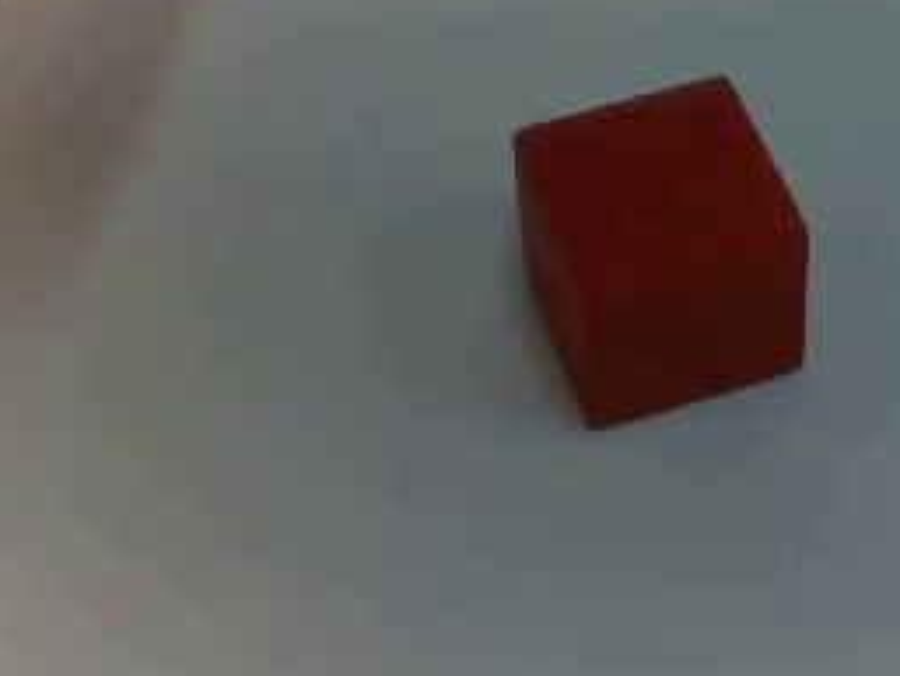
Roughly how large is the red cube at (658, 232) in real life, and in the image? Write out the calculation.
Physical size ≈ 6.7 cm
Edge pixels: (619, 104), (710, 398)
Apparent size = sqrt((710 - 619)^2 + (398 - 104)^2) = 308 px
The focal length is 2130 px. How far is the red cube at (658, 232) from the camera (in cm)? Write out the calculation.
Distance from the camera = focal length * physical size / apparent size = 2130 * 6.7 / 308 = 46.3 cm
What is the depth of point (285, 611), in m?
0.433
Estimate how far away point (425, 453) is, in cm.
45.8
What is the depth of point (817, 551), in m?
0.442
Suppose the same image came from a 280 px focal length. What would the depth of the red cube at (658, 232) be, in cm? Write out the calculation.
Distance from the camera = focal length * physical size / apparent size = 280 * 6.7 / 308 = 6.1 cm
